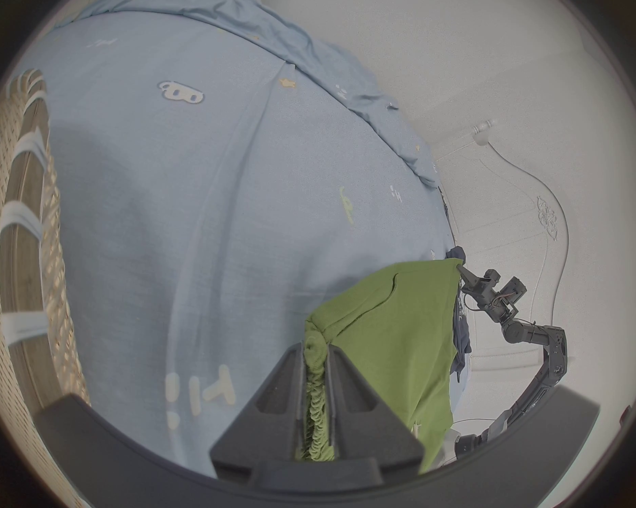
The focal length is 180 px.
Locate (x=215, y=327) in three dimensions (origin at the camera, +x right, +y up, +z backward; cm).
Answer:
(-6.0, -4.3, -9.0)

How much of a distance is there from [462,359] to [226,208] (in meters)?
0.755

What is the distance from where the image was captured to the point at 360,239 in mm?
215

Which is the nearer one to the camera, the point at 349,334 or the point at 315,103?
the point at 349,334

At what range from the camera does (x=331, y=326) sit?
119 millimetres

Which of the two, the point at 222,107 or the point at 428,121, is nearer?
the point at 222,107

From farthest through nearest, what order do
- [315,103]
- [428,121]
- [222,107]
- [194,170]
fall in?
[428,121] → [315,103] → [222,107] → [194,170]

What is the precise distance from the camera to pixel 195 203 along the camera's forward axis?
0.098 m

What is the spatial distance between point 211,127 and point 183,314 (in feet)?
0.492

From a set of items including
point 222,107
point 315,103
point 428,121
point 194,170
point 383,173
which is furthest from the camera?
point 428,121

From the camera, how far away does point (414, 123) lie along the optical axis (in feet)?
4.047

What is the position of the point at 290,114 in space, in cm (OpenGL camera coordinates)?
(-3.6, 18.5, -19.5)

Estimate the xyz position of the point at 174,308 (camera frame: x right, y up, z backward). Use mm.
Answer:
(-77, -29, -76)

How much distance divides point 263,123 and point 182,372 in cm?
22.4

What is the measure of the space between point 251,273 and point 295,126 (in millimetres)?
194

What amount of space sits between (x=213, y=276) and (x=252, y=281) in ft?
0.086

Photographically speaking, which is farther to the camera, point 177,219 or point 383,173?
point 383,173

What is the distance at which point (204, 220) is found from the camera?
0.099 m

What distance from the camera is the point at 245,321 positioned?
10.4 cm

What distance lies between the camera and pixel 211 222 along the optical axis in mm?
102

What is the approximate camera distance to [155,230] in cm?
8.1

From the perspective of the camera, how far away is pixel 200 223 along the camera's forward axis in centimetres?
9.6

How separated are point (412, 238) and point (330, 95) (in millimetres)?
369
